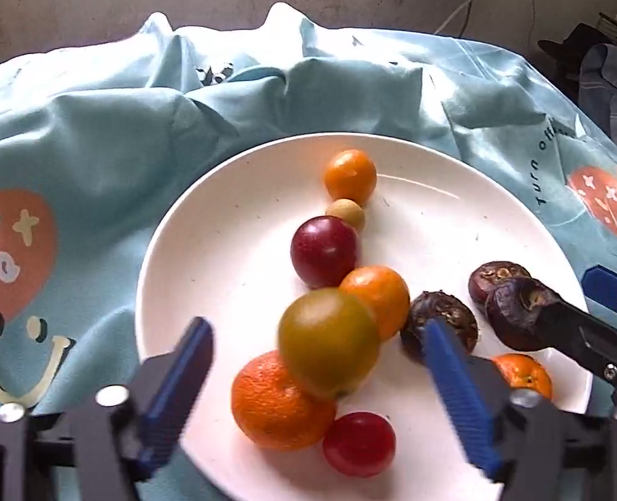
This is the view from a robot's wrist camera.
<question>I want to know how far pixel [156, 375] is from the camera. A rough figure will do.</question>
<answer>3 in</answer>
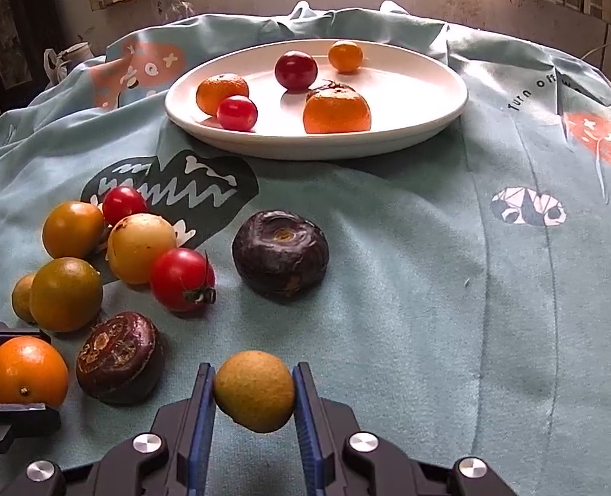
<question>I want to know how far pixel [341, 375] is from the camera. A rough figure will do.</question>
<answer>5 in</answer>
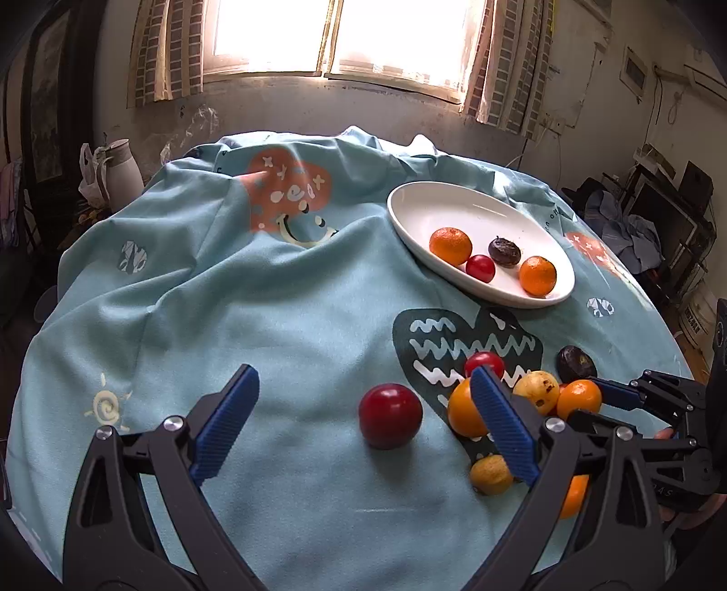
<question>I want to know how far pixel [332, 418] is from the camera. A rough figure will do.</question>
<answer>6 in</answer>
